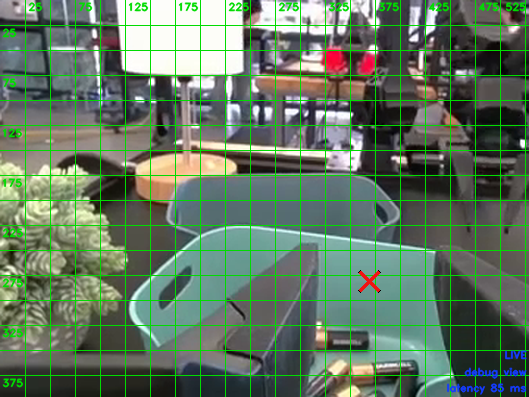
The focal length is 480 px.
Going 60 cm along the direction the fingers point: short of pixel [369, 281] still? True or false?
false

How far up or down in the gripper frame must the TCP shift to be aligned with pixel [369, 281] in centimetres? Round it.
down 15 cm

